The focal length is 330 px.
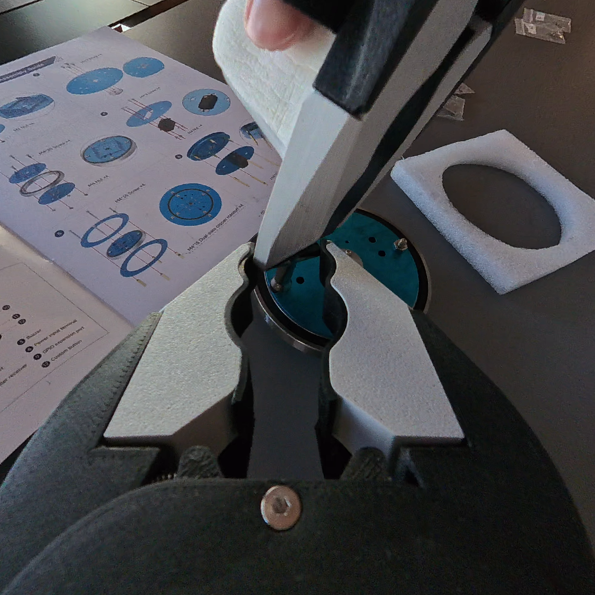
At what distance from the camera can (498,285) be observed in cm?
20.3

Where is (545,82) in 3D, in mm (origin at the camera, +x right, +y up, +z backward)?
(266, 233, -349)

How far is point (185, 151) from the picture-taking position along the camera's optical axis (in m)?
0.241

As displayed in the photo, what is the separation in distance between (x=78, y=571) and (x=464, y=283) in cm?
21.4

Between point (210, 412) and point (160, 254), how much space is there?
14.8cm

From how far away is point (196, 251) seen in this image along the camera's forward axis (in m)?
0.198

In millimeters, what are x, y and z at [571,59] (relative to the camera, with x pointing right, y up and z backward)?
(324, 284, -383)

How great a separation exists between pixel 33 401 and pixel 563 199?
340 millimetres

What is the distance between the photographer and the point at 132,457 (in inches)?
2.44

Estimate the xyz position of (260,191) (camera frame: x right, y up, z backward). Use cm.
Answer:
(-2.7, 7.5, -22.9)

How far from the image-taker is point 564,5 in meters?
0.471

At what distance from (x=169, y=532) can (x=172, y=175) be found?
226 millimetres

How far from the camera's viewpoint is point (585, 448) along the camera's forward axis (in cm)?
16.8

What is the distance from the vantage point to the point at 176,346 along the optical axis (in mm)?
84

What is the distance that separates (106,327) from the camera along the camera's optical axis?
0.549 ft

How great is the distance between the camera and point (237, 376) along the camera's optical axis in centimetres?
7.7
